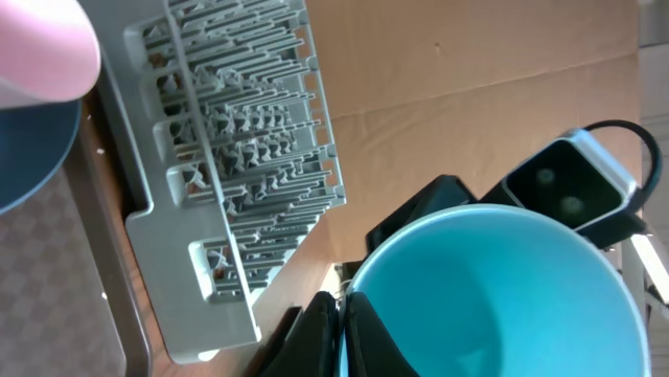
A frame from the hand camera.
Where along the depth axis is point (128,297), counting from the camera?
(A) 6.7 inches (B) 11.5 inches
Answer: (B)
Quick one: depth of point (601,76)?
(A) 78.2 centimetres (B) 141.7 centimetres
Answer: (A)
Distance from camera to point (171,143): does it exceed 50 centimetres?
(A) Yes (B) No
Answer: (B)
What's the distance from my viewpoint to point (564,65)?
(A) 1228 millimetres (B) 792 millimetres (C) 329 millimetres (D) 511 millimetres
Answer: (B)
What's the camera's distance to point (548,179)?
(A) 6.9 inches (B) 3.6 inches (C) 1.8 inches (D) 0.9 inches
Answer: (A)
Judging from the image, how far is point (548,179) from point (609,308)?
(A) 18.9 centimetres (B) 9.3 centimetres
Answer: (B)
